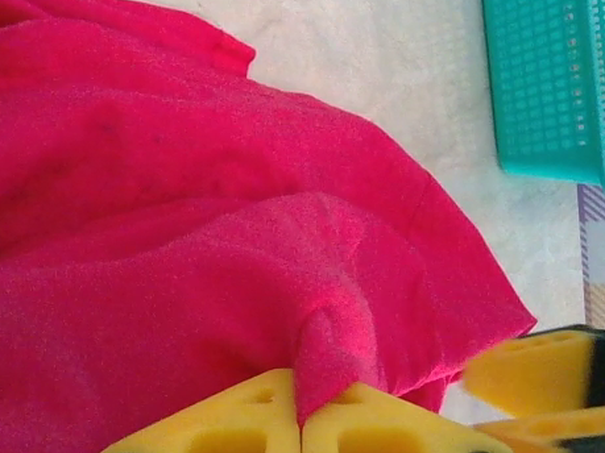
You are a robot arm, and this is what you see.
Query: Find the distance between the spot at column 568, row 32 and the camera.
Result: 429 mm
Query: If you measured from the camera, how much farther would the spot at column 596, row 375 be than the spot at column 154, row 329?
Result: 125 mm
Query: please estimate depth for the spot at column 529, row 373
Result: 256 mm
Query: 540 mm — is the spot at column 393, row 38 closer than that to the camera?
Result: yes
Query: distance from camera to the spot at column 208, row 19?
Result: 275 mm
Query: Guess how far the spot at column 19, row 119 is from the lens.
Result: 174 mm
